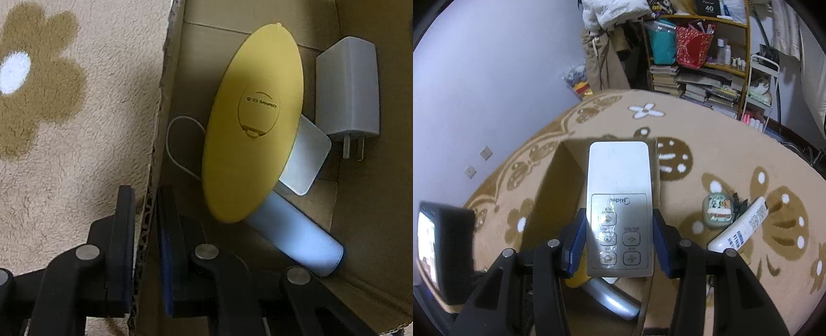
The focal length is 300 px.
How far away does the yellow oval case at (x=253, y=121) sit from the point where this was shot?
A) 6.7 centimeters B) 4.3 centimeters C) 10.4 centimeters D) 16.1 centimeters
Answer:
D
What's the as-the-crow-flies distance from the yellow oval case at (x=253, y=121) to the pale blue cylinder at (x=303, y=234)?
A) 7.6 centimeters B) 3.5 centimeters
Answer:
A
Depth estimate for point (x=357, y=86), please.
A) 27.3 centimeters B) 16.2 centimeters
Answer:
B
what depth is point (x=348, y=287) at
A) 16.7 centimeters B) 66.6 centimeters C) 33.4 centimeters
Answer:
A
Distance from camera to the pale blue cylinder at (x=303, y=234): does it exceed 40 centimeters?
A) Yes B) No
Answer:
B
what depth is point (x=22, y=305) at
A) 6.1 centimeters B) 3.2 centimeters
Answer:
A
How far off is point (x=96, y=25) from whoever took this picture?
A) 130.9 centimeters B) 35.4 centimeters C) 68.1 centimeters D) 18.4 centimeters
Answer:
D
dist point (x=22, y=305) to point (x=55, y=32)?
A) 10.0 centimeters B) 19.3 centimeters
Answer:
B
